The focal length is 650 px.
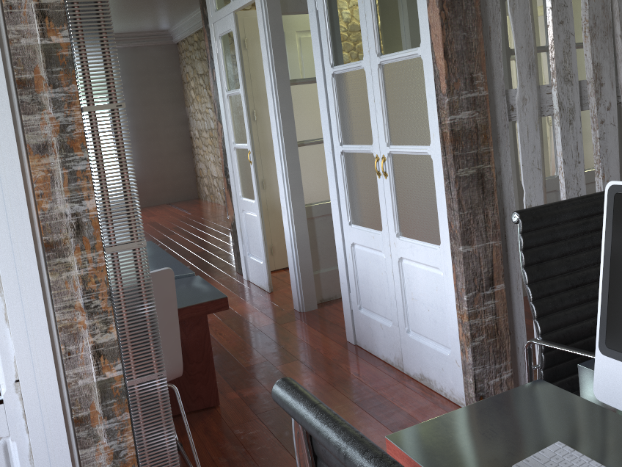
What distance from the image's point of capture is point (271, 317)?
181 inches

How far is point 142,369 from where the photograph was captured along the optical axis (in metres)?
1.94

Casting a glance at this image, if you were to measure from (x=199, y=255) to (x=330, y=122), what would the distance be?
3606 mm

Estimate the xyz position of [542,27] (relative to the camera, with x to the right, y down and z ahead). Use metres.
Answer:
(3.20, -2.84, 8.74)

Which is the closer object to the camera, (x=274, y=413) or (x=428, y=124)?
(x=428, y=124)

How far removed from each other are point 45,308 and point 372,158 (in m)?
1.90

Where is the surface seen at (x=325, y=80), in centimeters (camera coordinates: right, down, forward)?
(8, -86, 359)

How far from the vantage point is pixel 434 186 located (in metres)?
2.86

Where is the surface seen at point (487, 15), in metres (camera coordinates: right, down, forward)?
(0.63, -0.78, 2.25)

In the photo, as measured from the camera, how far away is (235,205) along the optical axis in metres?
5.54

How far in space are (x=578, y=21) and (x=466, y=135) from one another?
3.98 metres

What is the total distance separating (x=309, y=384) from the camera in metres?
3.44

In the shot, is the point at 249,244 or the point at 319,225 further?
the point at 249,244

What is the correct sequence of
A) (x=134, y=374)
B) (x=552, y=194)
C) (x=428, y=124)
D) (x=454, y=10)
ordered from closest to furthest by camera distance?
(x=134, y=374) < (x=454, y=10) < (x=428, y=124) < (x=552, y=194)

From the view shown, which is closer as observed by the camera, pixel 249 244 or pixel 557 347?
pixel 557 347

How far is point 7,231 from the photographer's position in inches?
69.7

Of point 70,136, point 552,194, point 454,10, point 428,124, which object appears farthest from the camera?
point 552,194

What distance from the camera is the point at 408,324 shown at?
3.31m

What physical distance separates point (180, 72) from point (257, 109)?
6381mm

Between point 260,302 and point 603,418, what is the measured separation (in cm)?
376

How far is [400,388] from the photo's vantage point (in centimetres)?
326

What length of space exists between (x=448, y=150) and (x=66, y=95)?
124cm

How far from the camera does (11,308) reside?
5.91ft
